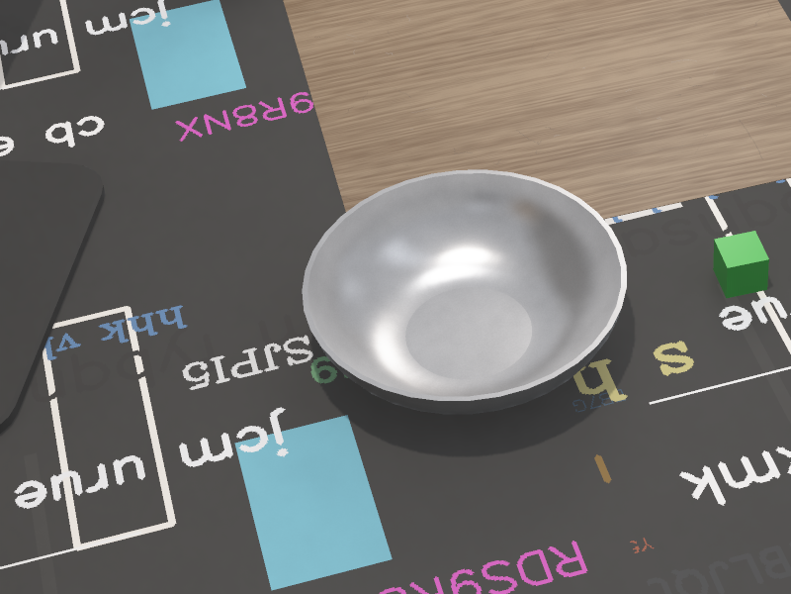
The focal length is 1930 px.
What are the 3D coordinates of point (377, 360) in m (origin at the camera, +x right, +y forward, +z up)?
(-0.010, 1.040, -0.034)

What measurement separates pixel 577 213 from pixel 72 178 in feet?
1.036

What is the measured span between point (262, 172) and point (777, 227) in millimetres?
309

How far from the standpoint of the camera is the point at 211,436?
1.025 metres

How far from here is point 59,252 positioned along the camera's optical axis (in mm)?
1122

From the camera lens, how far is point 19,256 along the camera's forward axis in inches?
44.21

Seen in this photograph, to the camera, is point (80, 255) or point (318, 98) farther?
point (318, 98)

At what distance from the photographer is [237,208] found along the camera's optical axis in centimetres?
114.9

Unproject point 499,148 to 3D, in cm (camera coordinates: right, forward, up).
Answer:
(6.3, 116.4, 8.9)

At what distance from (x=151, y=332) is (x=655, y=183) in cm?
30.5

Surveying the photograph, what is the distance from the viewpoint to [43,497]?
100.6 cm

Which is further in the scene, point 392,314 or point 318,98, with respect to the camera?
point 318,98

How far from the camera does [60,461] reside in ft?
3.355

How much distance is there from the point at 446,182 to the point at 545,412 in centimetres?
15.2

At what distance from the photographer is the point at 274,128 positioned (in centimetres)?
119.8

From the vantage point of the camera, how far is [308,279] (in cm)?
103.6

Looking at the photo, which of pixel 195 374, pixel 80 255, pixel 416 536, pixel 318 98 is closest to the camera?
pixel 416 536
